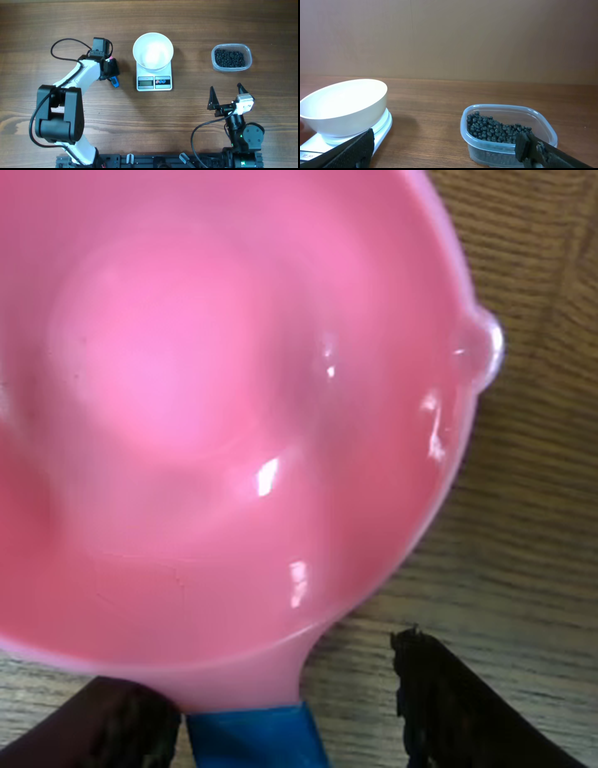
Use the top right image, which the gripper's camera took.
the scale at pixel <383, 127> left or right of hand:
left
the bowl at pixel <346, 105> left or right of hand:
left
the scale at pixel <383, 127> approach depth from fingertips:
8 inches
